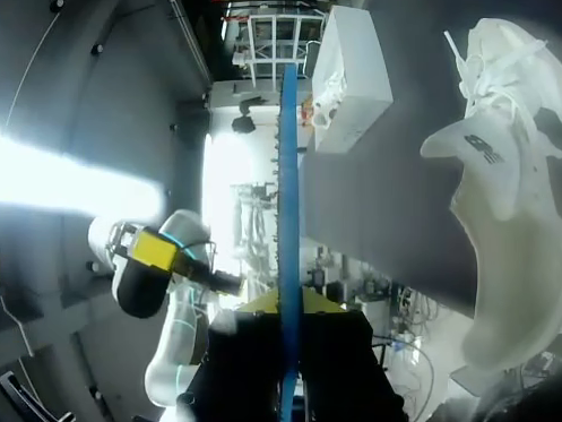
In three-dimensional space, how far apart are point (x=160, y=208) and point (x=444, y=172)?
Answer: Around 4.15 m.
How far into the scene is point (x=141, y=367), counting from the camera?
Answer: Around 2.42 m.
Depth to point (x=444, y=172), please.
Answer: Around 0.27 m.
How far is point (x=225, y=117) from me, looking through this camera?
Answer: Around 4.99 m.
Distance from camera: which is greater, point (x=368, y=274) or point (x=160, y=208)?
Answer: Point (x=160, y=208).
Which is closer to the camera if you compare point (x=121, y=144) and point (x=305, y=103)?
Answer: Point (x=121, y=144).
